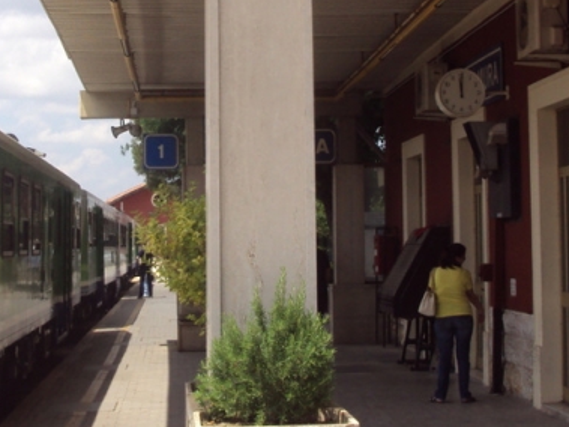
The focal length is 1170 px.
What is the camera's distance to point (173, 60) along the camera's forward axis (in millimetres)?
16512

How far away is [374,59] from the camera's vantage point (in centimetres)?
1505

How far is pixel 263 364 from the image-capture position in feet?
15.4

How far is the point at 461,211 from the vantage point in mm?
14273

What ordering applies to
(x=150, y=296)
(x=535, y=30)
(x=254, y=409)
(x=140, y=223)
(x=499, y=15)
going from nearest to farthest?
(x=254, y=409)
(x=535, y=30)
(x=499, y=15)
(x=140, y=223)
(x=150, y=296)

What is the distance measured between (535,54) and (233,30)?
5881 millimetres

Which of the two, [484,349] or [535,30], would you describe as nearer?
[535,30]

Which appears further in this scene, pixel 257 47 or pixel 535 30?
pixel 535 30

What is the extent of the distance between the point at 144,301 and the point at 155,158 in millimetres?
16865

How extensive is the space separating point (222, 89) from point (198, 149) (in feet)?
48.7

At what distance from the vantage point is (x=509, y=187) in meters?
12.0

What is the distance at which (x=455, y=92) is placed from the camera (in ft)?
42.5

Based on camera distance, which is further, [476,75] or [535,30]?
[476,75]

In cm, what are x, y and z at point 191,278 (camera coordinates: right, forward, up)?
(-114, 1438, -80)

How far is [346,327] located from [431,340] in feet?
13.6

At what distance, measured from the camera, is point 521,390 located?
12.1 metres

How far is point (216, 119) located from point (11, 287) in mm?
6998

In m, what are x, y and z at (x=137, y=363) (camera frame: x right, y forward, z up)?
(-2.08, 16.59, -2.10)

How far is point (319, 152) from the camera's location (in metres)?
18.9

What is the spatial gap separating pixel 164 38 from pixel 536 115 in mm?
5364

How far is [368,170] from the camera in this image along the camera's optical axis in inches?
913

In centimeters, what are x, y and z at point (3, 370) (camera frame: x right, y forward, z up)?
(-283, 1180, -158)

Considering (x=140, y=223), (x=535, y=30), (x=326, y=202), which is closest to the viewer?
(x=535, y=30)
